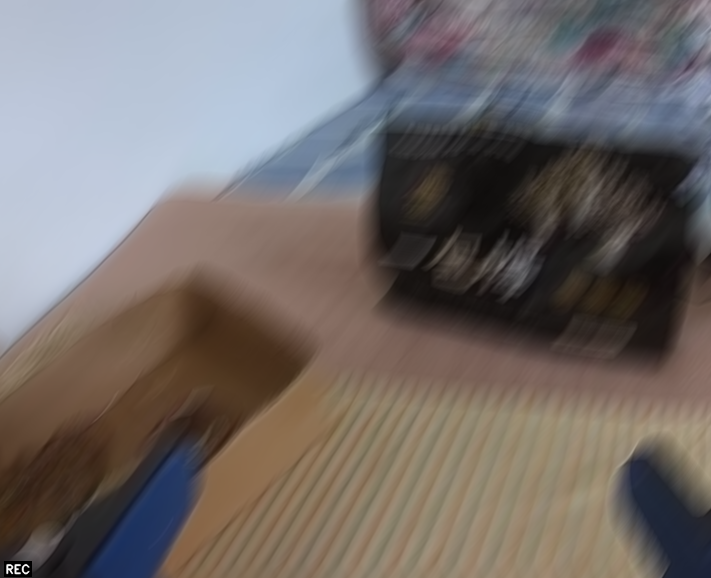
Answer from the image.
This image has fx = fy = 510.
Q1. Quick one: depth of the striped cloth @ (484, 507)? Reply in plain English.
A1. It's roughly 25.8 cm from the lens.

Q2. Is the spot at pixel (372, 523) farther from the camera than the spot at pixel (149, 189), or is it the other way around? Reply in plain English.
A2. Farther: the spot at pixel (149, 189)

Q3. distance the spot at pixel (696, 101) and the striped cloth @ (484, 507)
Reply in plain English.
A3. Straight line: 92.4 cm.

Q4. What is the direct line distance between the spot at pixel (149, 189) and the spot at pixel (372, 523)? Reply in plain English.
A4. About 56.2 cm, straight-line.

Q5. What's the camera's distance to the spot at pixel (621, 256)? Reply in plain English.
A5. Maybe 29.7 cm.

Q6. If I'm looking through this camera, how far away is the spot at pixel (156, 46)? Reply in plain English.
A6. About 61.5 cm.

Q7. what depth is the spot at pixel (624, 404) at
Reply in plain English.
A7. 29.4 cm.

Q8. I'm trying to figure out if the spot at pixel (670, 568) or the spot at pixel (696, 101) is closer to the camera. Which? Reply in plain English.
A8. The spot at pixel (670, 568).

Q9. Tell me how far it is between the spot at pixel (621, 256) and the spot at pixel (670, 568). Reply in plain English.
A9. Somewhere around 26.5 cm.

